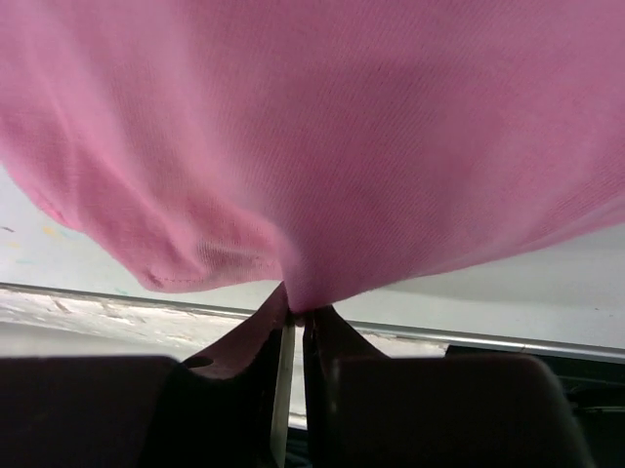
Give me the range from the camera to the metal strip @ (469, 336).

Looks like 18.5 centimetres.

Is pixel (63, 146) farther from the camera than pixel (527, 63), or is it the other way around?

Pixel (63, 146) is deeper.

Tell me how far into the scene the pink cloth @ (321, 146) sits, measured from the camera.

About 8.5 centimetres from the camera.

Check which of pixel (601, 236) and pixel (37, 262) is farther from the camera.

Pixel (37, 262) is the more distant one.

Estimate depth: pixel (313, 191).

It's roughly 9.3 centimetres from the lens.

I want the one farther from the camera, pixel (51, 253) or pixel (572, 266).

The more distant is pixel (51, 253).

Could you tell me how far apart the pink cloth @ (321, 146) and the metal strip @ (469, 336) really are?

They're about 14.1 centimetres apart.

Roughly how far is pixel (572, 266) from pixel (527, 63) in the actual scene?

I'd say 7.6 centimetres.

